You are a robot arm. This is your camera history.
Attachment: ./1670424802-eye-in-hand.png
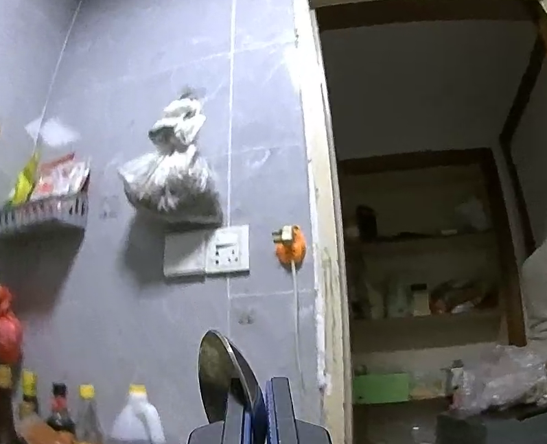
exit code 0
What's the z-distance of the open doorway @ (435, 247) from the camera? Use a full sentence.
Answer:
The depth of the open doorway @ (435, 247) is 2.00 metres.
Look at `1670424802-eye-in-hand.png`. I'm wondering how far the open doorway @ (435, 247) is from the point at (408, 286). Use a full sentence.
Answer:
The distance from the point at (408, 286) to the open doorway @ (435, 247) is 0.25 metres.
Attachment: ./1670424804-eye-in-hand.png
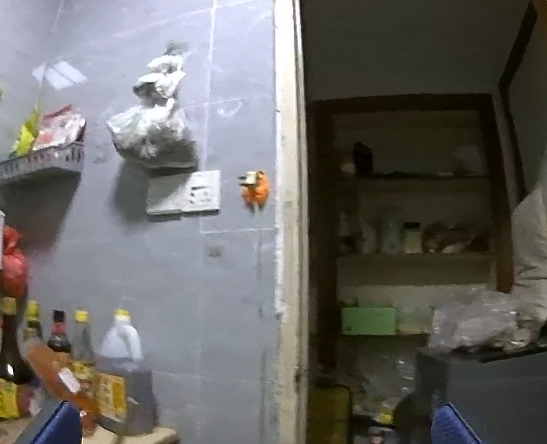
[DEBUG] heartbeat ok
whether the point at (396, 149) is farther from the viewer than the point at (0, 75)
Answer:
yep
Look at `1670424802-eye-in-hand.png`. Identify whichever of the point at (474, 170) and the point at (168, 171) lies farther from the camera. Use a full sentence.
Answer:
Of the point at (474, 170) and the point at (168, 171), the more remote from the camera is the point at (474, 170).
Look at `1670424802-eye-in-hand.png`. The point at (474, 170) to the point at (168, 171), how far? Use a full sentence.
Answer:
The segment joining the point at (474, 170) and the point at (168, 171) has a length of 1.82 metres.
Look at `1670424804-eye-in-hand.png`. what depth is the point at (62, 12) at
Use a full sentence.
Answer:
The range from the camera to the point at (62, 12) is 1.18 metres.
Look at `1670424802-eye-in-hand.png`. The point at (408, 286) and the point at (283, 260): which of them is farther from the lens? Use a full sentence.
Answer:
Of the point at (408, 286) and the point at (283, 260), the one sitting further away is the point at (408, 286).
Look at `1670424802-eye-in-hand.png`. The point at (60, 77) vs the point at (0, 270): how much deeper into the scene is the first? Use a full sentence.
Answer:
Measured from the camera, the point at (60, 77) sits behind the point at (0, 270) by 0.26 metres.
